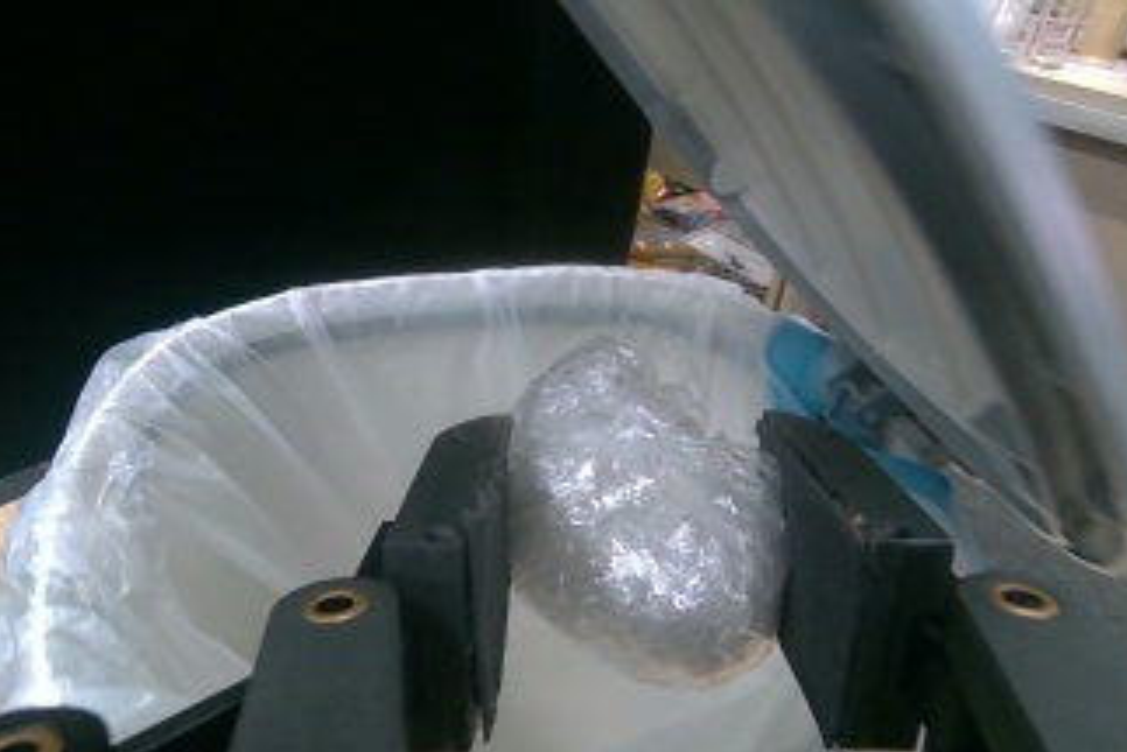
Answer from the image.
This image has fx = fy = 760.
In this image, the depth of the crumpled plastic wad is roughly 0.094 metres.
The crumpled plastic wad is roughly 0.043 metres across.
